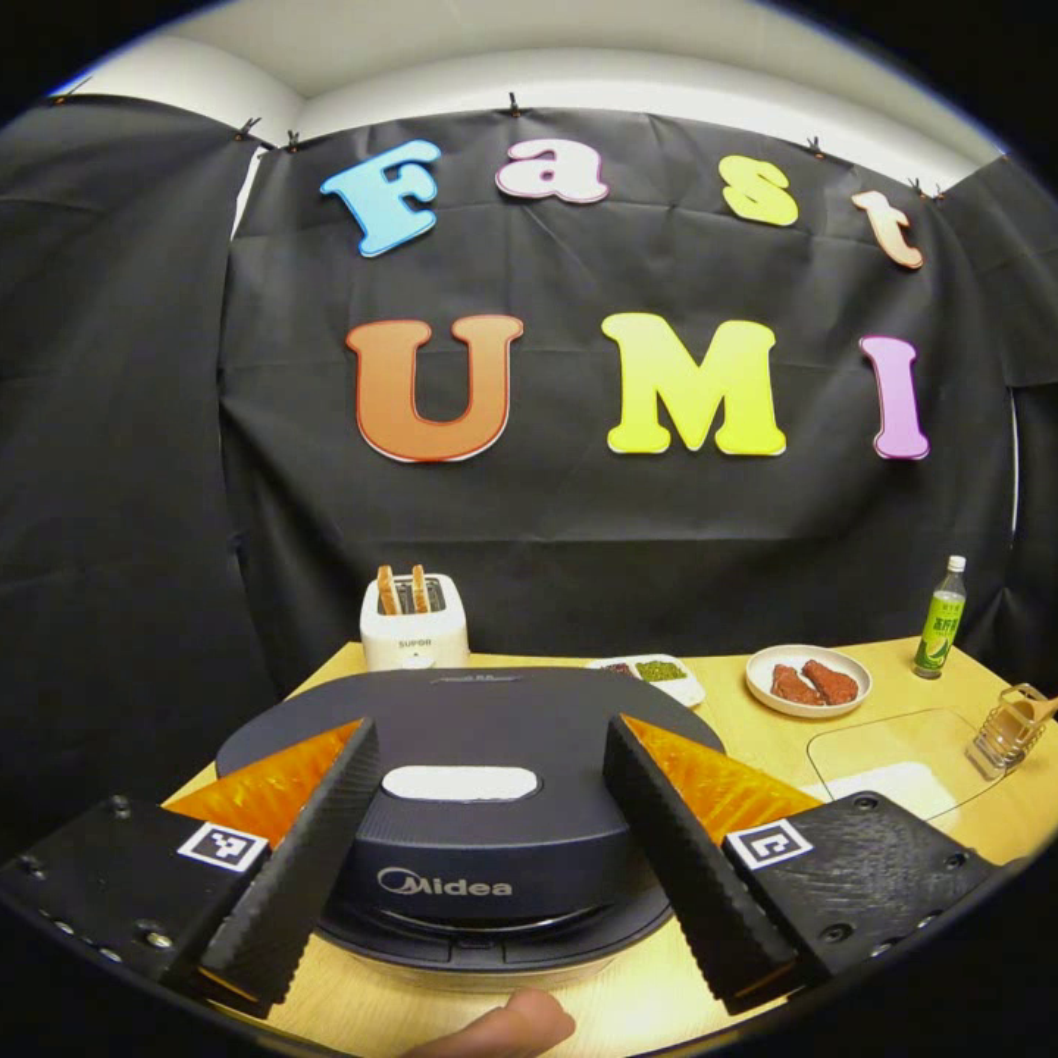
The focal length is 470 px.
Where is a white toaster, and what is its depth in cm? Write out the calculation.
Position in the image: (412, 625)
Edge pixels: (360, 623), (464, 620)
Size in the image = √((464 - 360)² + (623 - 620)²) = 104 px
Actual size ≈ 11.9 cm
Depth = focal length × actual size / size in the image = 470 × 11.9 / 104 = 53.8 cm
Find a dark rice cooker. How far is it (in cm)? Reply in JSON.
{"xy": [466, 853], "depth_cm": 9.8}
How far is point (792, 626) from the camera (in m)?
0.83
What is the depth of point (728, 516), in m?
0.81
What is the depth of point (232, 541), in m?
0.80
